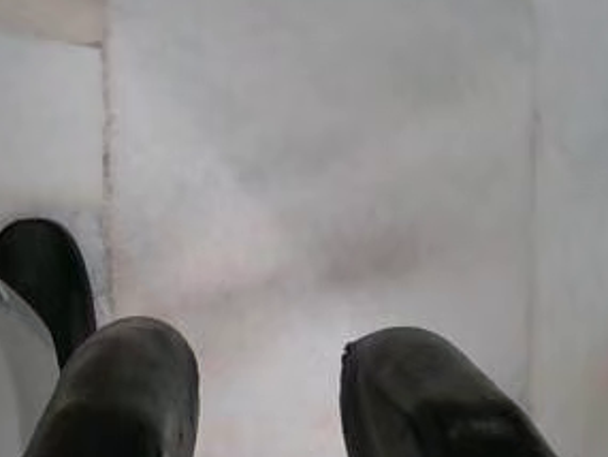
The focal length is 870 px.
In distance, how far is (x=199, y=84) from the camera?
0.641 m

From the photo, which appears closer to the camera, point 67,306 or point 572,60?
point 67,306

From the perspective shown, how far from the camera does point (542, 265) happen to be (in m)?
0.690

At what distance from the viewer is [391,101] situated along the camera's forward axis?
0.667m

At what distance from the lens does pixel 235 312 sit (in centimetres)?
64.5

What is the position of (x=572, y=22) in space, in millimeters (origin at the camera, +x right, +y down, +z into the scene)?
(204, -156, 695)

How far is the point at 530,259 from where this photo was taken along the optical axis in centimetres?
68.8

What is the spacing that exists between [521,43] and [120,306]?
0.363 m

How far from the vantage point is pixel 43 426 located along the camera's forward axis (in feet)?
0.235

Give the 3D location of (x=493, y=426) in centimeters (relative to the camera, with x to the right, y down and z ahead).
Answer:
(1.5, 1.6, 7.0)

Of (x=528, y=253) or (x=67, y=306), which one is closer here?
(x=67, y=306)

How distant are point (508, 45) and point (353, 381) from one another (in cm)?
62.9

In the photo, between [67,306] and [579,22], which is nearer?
[67,306]

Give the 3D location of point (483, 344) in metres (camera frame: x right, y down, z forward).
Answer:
(0.138, 0.091, 0.681)

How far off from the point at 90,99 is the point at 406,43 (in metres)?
0.238

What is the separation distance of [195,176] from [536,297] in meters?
0.282

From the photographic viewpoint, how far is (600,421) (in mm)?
700

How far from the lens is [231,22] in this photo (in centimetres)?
64.5

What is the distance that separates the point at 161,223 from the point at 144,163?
0.148 feet

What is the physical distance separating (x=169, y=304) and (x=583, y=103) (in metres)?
0.354

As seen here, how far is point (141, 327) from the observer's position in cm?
9.0
